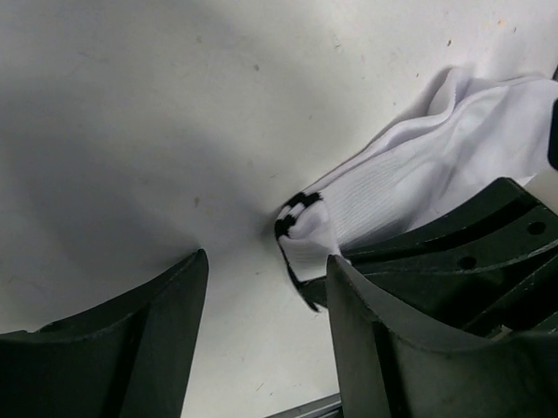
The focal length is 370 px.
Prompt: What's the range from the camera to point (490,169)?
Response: 0.264 meters

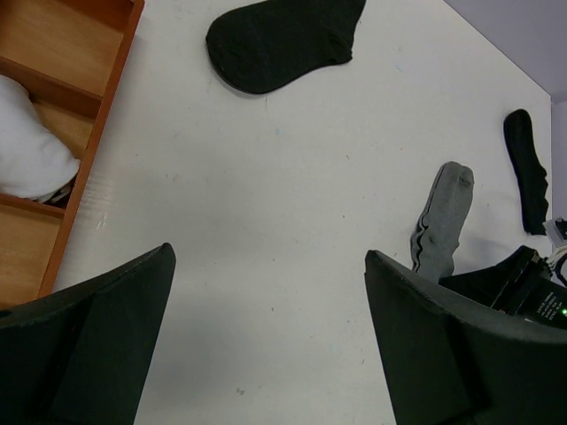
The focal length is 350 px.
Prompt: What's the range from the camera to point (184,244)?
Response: 0.315 meters

